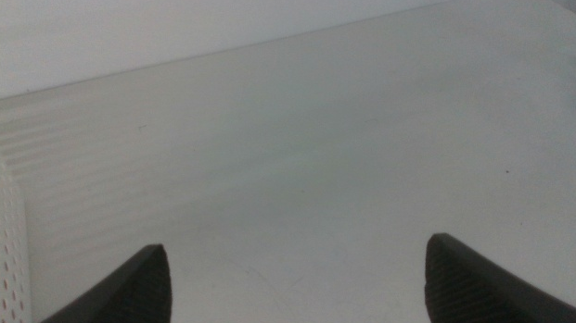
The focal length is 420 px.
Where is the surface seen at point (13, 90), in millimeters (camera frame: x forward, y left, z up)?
(538, 350, 91)

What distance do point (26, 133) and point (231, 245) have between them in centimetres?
29.7

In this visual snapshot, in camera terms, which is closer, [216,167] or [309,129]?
[216,167]

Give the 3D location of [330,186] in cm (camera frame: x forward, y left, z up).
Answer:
(44.2, -4.5, -2.6)

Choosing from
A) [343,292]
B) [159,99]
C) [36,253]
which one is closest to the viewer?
[343,292]

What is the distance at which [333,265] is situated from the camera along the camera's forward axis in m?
0.379

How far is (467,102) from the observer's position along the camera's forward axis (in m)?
0.537

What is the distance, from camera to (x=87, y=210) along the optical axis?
42.2 centimetres

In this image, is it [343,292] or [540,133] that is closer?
[343,292]

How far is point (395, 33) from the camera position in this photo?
65.3 centimetres

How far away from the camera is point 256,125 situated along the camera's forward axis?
50.8cm

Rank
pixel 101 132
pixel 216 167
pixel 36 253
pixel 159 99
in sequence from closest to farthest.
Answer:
pixel 36 253
pixel 216 167
pixel 101 132
pixel 159 99

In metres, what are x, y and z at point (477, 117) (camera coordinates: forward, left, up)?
(0.517, -0.232, 0.055)

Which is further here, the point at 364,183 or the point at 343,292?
the point at 364,183

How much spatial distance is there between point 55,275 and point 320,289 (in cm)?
23.4

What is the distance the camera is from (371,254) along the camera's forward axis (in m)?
0.387

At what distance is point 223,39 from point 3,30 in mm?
262

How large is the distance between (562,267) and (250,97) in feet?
1.257

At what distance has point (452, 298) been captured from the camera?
10.3 centimetres

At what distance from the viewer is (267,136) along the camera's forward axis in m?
0.496

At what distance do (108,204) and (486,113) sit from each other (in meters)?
0.449

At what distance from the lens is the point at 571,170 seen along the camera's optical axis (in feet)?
1.496

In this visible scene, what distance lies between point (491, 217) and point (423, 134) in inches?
4.98
